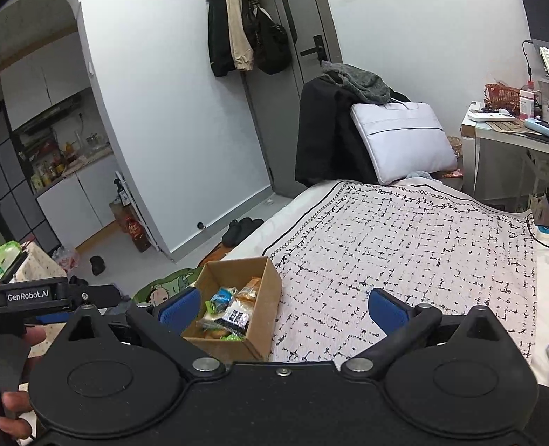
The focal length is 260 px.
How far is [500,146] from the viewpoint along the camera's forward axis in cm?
70.1

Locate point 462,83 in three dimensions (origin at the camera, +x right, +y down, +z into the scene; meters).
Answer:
(0.713, -0.541, 0.699)

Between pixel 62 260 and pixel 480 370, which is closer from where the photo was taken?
pixel 480 370

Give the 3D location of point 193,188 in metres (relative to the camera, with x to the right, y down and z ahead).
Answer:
(-0.498, -0.214, 1.548)

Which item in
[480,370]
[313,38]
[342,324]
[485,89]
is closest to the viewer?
[480,370]

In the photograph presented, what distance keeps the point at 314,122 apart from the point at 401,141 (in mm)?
288

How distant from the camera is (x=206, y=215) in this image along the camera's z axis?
5.434 ft

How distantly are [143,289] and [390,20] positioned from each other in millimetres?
1869

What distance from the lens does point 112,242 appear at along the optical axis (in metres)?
2.039

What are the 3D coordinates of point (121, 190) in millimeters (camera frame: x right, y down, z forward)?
(-1023, -216, 1517)

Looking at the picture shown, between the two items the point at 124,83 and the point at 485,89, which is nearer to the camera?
the point at 485,89

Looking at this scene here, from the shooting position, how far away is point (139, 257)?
1713 mm

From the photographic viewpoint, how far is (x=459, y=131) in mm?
814

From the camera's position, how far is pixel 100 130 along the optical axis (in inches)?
88.89

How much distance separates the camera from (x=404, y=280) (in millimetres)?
454

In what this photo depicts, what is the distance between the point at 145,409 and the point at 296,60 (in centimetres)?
150.5

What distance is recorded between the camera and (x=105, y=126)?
118.0 cm

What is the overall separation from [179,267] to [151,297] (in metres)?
0.267

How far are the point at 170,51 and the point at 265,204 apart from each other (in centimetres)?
123.9

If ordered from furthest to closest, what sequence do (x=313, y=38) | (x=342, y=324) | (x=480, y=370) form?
(x=313, y=38), (x=342, y=324), (x=480, y=370)

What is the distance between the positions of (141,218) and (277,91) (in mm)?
1190

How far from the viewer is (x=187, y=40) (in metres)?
1.231

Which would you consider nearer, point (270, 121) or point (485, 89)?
point (485, 89)
